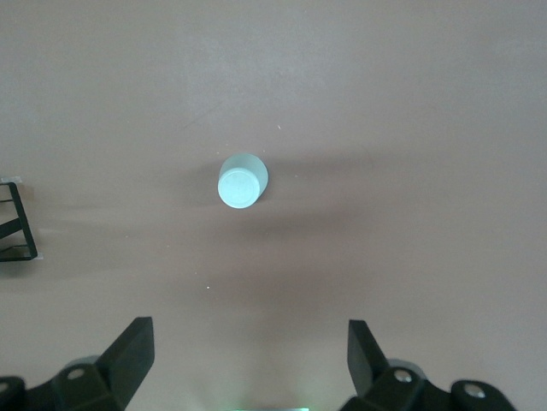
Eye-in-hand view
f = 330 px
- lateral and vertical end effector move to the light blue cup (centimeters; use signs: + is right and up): [-2.8, +7.1]
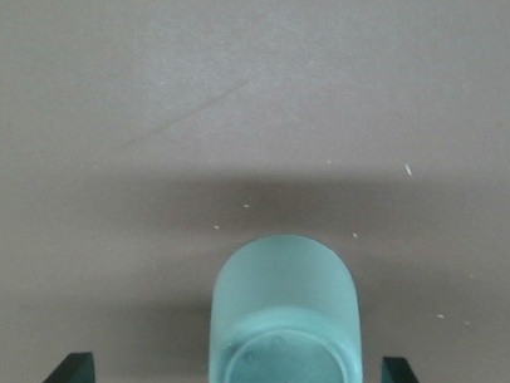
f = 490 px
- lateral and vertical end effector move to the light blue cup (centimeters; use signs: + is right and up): [+1.5, -0.5]
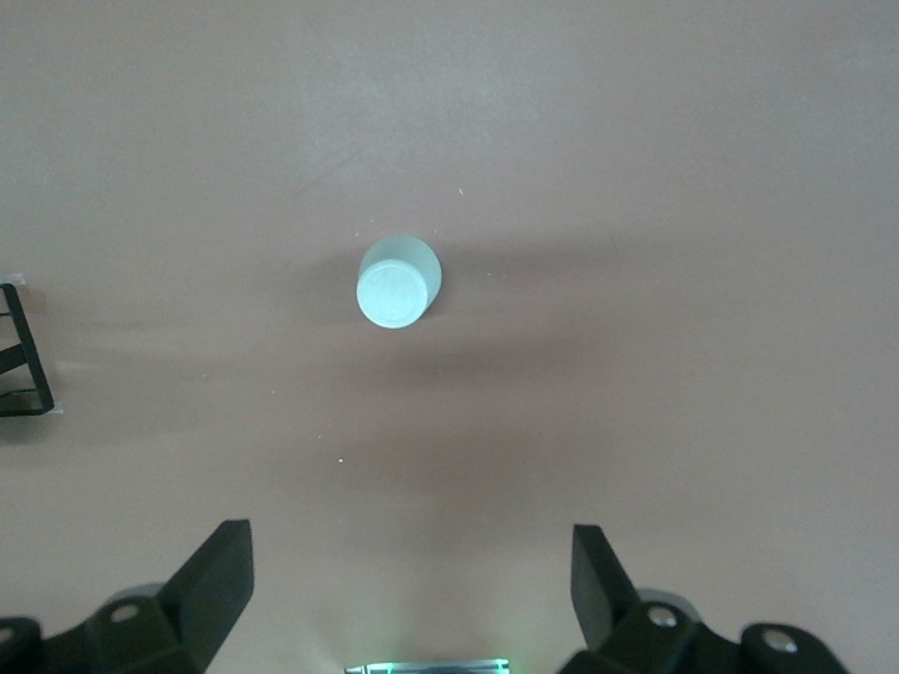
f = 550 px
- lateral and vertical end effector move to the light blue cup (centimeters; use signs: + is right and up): [-2.7, +7.9]
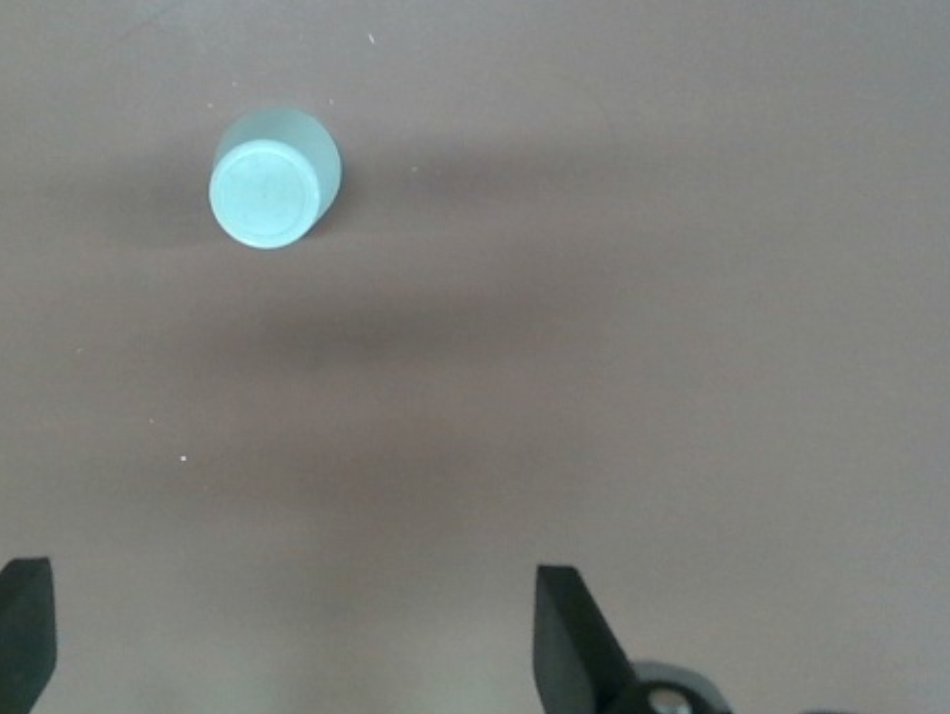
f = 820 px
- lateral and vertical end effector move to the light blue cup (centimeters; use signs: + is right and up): [-2.6, +9.3]
